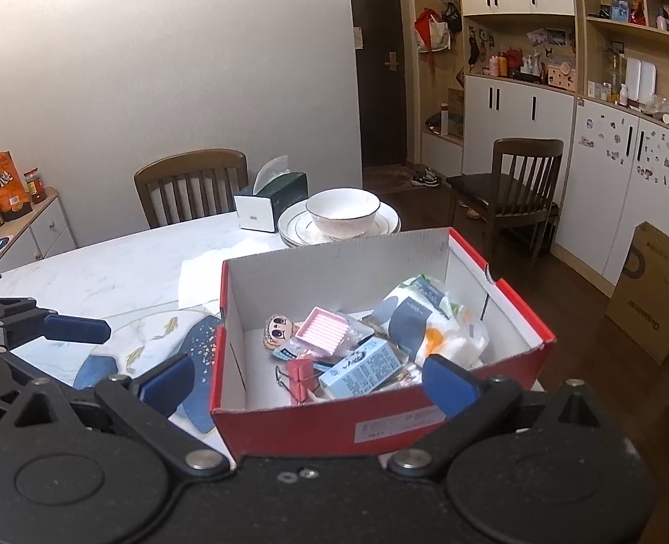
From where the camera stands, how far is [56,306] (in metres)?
0.494

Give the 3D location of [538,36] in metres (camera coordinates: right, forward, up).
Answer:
(1.433, 1.724, 1.596)

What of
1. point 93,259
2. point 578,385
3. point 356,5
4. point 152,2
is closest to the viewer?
point 578,385

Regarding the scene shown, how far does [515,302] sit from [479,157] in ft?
7.813

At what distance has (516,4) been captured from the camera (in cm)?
146.7

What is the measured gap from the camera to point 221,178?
127.1 centimetres

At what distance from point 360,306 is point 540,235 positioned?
1616 millimetres

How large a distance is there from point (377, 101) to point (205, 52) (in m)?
2.140

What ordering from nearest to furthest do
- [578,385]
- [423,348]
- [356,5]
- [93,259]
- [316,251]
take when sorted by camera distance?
[578,385] < [423,348] < [316,251] < [93,259] < [356,5]

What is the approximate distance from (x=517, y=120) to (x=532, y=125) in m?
0.133

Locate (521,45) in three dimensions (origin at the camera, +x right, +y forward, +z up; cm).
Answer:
(137.6, 189.4, 160.7)

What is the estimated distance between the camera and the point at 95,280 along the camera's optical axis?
557mm

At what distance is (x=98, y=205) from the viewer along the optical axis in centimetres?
117.4

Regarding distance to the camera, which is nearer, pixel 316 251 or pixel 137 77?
pixel 316 251

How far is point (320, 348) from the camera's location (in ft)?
1.130

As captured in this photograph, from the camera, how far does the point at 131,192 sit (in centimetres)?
120.3

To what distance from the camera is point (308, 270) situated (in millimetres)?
411

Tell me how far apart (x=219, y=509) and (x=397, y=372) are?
0.987ft

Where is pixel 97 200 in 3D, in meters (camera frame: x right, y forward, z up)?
(-0.939, 1.162, 0.290)

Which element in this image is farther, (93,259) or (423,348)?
(93,259)

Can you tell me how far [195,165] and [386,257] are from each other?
104.2 cm

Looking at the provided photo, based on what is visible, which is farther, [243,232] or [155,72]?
[155,72]

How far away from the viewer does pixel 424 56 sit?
261.6 centimetres
